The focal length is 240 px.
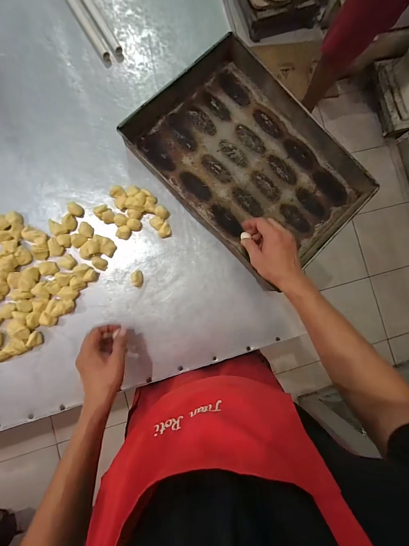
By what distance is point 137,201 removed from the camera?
1.793 feet

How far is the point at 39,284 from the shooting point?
0.52 m

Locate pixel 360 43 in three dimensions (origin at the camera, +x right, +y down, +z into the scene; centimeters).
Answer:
(74.9, -110.1, 116.3)

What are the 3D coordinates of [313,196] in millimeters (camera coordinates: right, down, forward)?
(275, -192, 611)

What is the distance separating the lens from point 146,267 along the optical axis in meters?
0.56

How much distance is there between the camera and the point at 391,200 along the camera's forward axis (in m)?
1.57

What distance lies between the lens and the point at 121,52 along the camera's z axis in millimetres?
592

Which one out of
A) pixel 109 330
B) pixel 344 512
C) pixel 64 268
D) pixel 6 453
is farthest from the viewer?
pixel 6 453

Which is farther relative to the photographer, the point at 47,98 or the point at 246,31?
the point at 246,31

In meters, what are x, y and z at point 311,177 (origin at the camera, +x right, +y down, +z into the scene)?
(0.275, -0.247, 0.623)

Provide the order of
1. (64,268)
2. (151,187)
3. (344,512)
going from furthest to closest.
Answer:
(151,187) > (64,268) > (344,512)

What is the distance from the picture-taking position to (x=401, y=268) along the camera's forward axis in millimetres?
1585

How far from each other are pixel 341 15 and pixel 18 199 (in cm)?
153.3

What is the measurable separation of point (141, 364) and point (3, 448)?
5.125 ft

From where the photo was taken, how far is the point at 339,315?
0.40 m

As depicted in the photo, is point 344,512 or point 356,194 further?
point 356,194

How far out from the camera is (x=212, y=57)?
0.60 m

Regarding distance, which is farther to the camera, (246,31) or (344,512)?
(246,31)

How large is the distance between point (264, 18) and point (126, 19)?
1481 millimetres

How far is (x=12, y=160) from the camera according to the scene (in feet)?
1.82

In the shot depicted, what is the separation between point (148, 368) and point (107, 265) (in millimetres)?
250

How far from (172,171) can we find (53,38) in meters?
0.43

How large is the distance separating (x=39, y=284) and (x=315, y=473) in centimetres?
56.2
